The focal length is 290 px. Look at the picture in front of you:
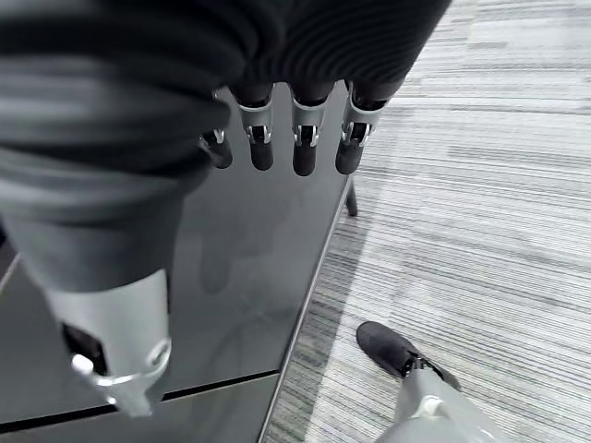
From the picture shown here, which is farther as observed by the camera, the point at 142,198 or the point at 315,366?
the point at 315,366

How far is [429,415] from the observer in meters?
0.292

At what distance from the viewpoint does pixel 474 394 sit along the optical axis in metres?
0.461

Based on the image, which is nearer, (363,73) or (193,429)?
(363,73)

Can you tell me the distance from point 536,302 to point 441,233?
0.179 meters

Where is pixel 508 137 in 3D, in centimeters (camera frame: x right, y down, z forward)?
(45.7, -19.5, 57.9)

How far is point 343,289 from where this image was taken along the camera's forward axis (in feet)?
1.949

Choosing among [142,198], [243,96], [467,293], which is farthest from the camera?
[467,293]

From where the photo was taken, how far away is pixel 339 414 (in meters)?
0.519

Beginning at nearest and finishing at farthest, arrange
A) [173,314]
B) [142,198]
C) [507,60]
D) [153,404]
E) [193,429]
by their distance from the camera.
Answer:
[142,198], [153,404], [173,314], [193,429], [507,60]

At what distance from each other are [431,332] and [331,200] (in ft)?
1.021

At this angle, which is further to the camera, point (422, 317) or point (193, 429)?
point (422, 317)

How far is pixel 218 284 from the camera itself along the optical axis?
227 millimetres

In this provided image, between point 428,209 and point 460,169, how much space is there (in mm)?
108

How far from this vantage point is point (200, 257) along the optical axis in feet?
0.668

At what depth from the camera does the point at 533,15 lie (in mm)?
643

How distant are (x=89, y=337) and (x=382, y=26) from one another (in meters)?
0.097

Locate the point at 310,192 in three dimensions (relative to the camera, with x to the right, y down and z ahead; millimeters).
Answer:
(36, -50, 335)

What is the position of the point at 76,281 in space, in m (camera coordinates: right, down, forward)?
(-0.043, 0.010, 0.062)

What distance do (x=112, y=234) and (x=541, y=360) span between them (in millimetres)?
618

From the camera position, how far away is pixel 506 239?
0.519 metres

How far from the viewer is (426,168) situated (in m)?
0.620

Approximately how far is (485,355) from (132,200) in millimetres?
587
